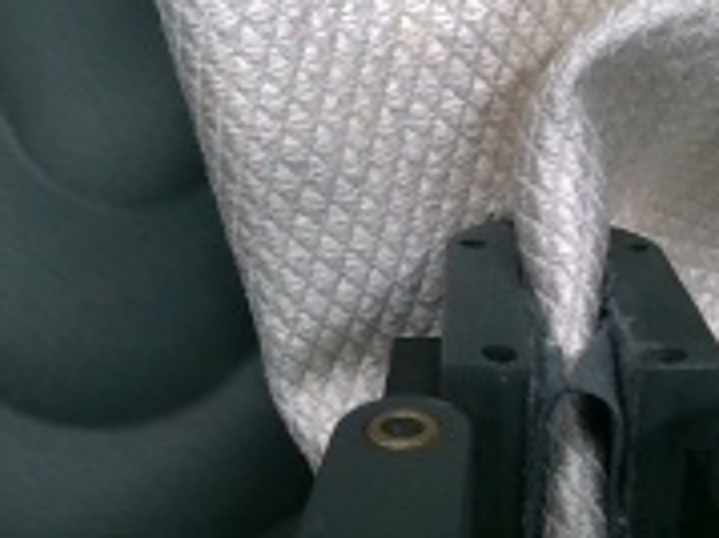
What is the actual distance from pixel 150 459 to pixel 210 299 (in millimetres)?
33

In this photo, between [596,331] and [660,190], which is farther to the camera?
[660,190]

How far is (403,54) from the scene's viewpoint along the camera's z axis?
0.393 feet

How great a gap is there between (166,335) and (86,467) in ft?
0.096

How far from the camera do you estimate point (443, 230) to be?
0.422 ft

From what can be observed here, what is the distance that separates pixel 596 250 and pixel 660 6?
29mm

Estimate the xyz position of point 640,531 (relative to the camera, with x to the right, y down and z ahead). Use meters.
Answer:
(0.026, 0.025, 0.079)

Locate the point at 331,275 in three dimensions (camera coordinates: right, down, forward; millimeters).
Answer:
(-3, 1, 126)

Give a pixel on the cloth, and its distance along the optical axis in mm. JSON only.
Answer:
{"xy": [588, 74], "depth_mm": 98}

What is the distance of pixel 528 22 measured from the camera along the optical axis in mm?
118

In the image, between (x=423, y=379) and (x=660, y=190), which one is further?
(x=660, y=190)

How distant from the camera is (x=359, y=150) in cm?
12.3

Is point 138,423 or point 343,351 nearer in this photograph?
point 343,351

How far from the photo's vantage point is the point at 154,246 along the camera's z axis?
0.178 metres

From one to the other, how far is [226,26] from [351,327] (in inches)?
1.79

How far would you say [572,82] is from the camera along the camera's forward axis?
0.315 ft

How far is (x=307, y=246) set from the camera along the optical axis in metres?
0.125

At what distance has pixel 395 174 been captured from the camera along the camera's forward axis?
0.124 meters
